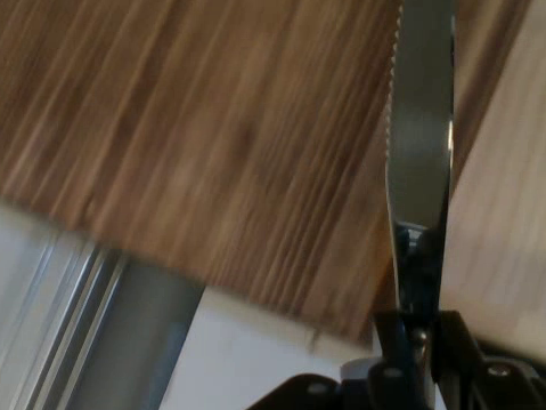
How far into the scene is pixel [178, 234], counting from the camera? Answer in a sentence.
The distance between the lens and pixel [178, 234] is 40.9 cm.
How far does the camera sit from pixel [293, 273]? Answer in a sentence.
Pixel [293, 273] lies at roughly 37.5 cm from the camera.
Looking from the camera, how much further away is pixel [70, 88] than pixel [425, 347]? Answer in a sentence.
The extra depth of pixel [70, 88] over pixel [425, 347] is 29.6 cm.
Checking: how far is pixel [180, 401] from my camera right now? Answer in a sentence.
The distance from the camera to pixel [180, 401] is 51.6 cm.
